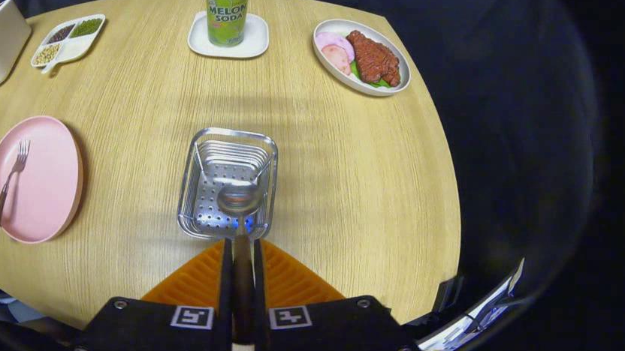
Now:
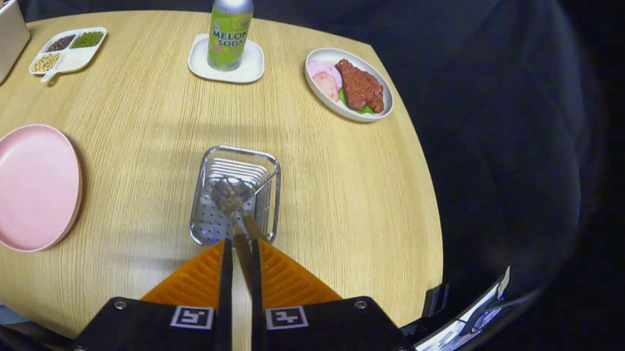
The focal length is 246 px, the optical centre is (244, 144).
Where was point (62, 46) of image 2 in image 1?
[62, 37]
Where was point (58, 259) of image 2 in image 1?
[64, 250]
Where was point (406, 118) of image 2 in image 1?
[424, 92]
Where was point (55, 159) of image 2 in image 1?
[57, 148]
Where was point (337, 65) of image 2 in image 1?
[348, 37]
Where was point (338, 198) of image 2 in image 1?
[350, 180]
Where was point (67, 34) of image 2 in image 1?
[67, 24]
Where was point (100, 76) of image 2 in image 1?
[99, 62]
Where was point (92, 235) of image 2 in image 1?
[94, 223]
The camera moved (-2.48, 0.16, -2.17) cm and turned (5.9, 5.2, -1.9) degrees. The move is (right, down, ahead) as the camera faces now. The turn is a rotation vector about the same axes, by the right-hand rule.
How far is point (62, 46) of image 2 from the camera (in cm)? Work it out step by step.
Match in image 1: (62, 37)
Lens distortion: too large to triangulate
Depth ≈ 38.7 cm
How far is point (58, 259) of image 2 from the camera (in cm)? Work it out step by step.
Match in image 1: (64, 250)
Lens distortion: too large to triangulate
Depth ≈ 21.6 cm
